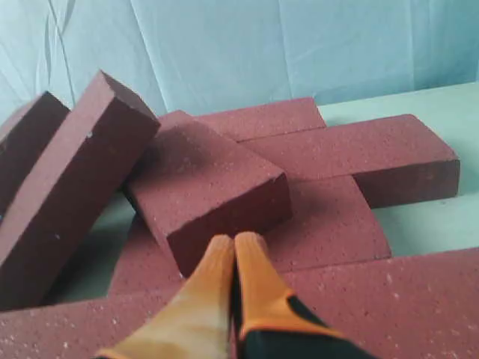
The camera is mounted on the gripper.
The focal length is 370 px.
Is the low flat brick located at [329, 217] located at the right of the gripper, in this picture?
Yep
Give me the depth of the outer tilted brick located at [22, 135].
That's 451 millimetres.
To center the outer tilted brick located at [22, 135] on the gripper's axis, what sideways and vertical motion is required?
You'd move 256 millimetres left and 53 millimetres down.
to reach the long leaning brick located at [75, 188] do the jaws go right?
Nope
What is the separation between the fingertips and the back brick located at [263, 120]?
434 millimetres, roughly.
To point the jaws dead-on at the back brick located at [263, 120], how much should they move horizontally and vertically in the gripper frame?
You'd move 42 millimetres right and 57 millimetres down.
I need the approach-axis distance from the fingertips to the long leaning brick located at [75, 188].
203 millimetres.
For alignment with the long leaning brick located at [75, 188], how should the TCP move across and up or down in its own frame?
Shift 142 millimetres left and 64 millimetres down.
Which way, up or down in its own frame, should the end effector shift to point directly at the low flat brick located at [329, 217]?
Shift down.
